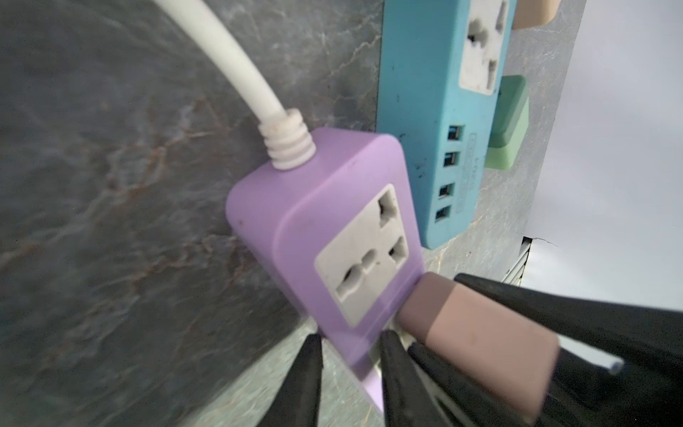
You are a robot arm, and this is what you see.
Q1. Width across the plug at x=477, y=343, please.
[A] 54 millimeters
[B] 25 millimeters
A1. [B]

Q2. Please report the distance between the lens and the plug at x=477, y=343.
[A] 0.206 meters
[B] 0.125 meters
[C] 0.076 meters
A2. [C]

